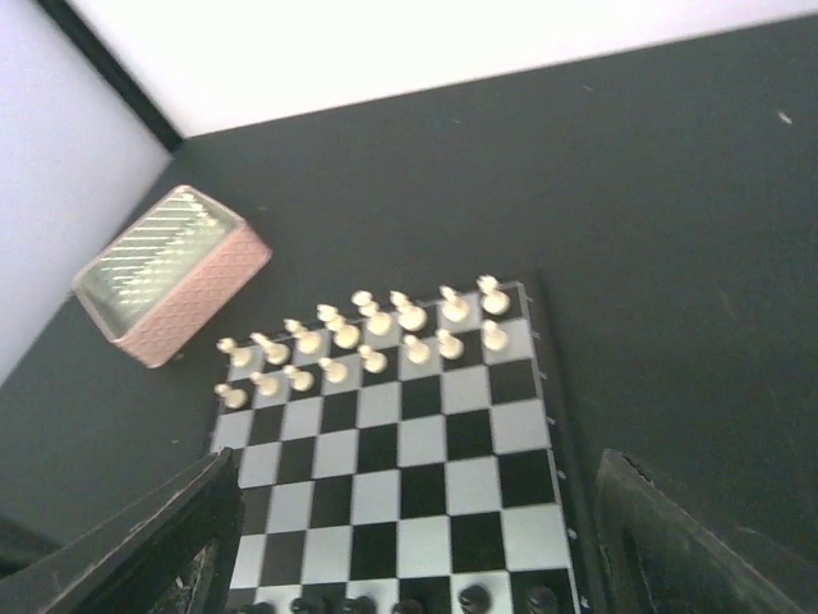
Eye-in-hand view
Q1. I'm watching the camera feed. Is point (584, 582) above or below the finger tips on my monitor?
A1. Below

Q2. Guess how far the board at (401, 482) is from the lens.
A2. 31.4cm

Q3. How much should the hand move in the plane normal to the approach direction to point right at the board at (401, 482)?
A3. Left: 0.7cm; down: 16.4cm

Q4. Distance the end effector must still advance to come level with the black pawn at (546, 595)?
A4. 8.9cm

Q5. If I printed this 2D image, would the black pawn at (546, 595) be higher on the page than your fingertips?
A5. No

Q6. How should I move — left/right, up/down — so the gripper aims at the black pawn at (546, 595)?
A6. Right: 6.6cm; down: 16.4cm

